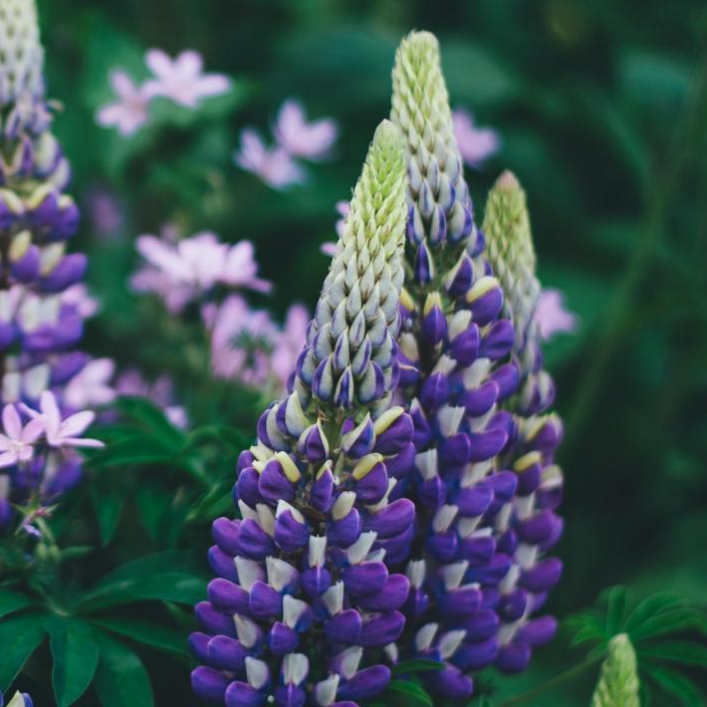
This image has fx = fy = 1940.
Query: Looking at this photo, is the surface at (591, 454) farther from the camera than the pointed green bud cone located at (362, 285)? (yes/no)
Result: Yes.
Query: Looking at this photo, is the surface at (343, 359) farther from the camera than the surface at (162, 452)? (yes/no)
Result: No.
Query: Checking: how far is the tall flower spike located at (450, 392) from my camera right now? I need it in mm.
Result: Depth: 748 millimeters.
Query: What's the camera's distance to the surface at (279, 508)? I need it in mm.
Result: About 686 millimeters.
